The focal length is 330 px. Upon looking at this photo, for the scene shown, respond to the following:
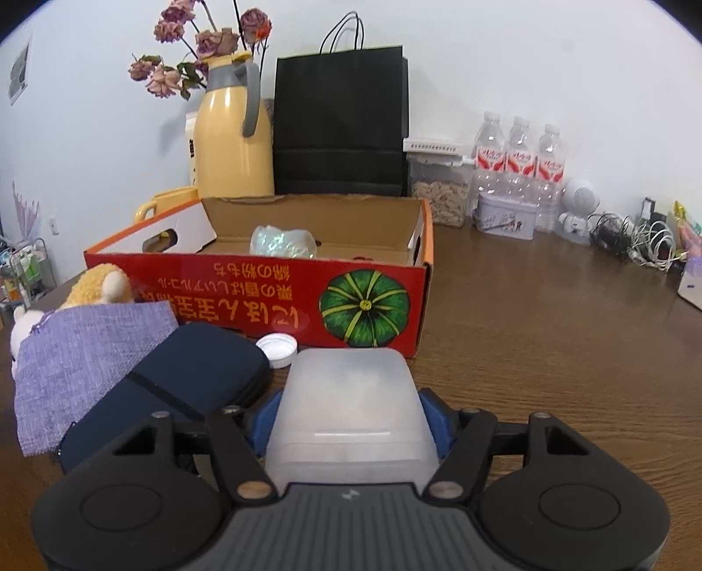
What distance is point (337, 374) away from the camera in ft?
0.39

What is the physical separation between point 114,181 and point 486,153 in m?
1.11

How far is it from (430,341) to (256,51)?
0.51 metres

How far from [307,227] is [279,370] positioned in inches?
10.27

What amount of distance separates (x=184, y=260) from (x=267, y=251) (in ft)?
0.26

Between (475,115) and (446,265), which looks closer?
(446,265)

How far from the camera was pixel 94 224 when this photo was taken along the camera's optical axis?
945 millimetres

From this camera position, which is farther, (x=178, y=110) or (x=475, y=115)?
(x=178, y=110)

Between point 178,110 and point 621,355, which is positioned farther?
point 178,110

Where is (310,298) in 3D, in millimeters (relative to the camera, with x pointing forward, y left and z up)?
(214, 27, 12)

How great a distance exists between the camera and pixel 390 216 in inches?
15.46

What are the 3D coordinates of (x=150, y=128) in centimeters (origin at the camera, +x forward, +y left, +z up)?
(70.2, 58.8, 55.3)

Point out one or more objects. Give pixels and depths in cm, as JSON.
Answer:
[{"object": "white cap", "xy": [276, 346], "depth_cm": 22.1}, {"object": "tin", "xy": [504, 217], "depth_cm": 49.3}, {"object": "navy case", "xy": [175, 377], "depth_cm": 15.8}, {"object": "black paper bag", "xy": [342, 123], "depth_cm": 51.1}, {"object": "purple cloth pouch", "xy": [83, 351], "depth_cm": 15.3}, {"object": "red cardboard box", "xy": [263, 286], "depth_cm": 21.5}]

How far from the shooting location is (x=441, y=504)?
53mm

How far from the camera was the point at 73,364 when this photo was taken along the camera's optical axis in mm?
145

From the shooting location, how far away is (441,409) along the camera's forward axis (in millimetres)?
104

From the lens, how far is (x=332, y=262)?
19.6 centimetres

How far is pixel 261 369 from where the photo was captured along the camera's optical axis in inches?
7.36
